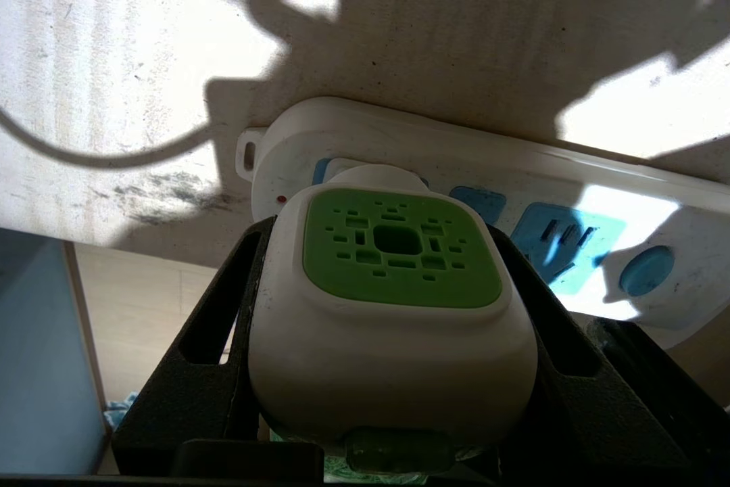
Where, left or right, would the white power strip be in a left-right mirrored copy of the picture?

Left

If each half of the frame held a separate inventory, which half's inventory, left or right, would be missing the white power strip?

Left

